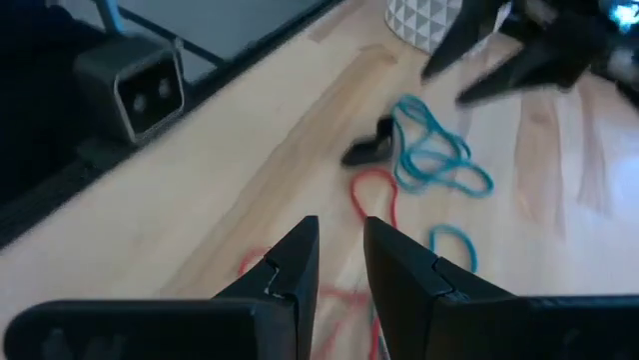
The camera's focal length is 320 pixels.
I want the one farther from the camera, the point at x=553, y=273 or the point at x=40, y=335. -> the point at x=553, y=273
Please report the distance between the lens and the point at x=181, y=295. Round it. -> around 6 in
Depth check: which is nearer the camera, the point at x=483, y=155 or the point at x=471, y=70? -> the point at x=483, y=155
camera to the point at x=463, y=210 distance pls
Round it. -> around 9 in
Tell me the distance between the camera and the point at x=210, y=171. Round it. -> around 8 in
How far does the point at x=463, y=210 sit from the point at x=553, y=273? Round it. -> around 3 in
